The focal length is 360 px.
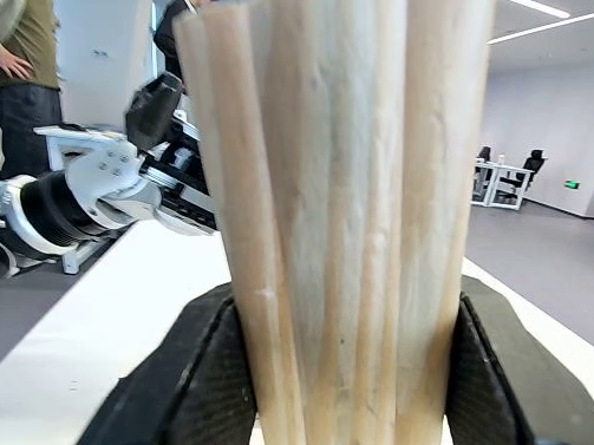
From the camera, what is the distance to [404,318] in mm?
65

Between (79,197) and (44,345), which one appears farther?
(44,345)

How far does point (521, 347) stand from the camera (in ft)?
0.178

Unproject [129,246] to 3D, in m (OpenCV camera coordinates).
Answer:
(-0.297, 0.045, 0.682)

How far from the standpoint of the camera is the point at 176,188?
23.3cm

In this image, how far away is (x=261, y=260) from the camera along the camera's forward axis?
0.226 ft

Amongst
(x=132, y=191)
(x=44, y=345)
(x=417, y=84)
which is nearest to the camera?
(x=417, y=84)

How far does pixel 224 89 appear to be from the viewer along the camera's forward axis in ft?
0.214

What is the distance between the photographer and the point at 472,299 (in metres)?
0.070

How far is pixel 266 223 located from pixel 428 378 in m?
0.046

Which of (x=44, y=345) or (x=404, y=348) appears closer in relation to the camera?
(x=404, y=348)

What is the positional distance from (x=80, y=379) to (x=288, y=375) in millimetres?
355

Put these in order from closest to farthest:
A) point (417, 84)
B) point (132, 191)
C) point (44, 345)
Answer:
point (417, 84), point (132, 191), point (44, 345)

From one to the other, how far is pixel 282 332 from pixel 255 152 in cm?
3.5

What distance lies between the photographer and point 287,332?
0.070 m

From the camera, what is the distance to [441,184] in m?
0.061

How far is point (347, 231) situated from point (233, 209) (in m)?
0.022

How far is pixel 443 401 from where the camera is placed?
7.3cm

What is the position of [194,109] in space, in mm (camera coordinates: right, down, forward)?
(-18, -20, 70)

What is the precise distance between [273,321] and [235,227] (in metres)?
0.020

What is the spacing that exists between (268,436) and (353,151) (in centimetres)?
7.0

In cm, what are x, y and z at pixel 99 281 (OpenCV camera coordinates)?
(-27.6, 8.6, 53.9)

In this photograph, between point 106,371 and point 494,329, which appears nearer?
point 494,329
